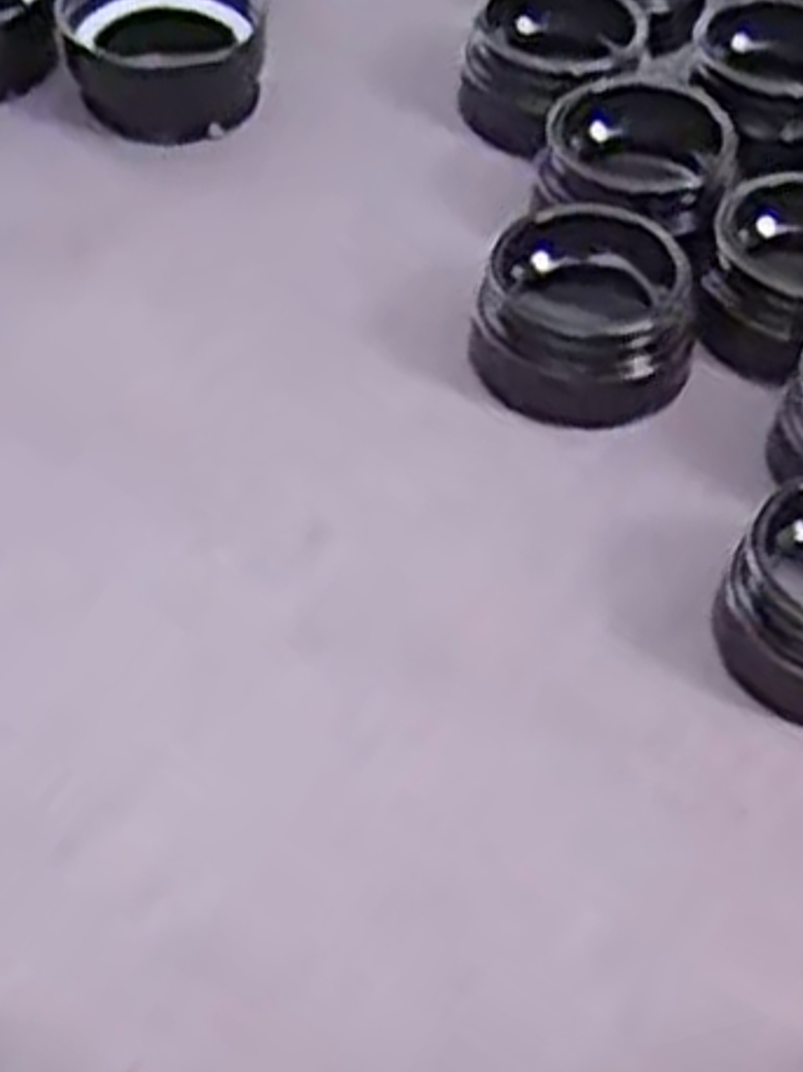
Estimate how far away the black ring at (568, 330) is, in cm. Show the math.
Edge pixels: (471, 317), (697, 317)
Real span ≈ 7.1 cm
Apparent span = 697 − 471 = 226 px
Focal length ≈ 1680 px
Depth = focal length × real span ÷ apparent span = 1680 × 7.1 ÷ 226 = 52.8 cm
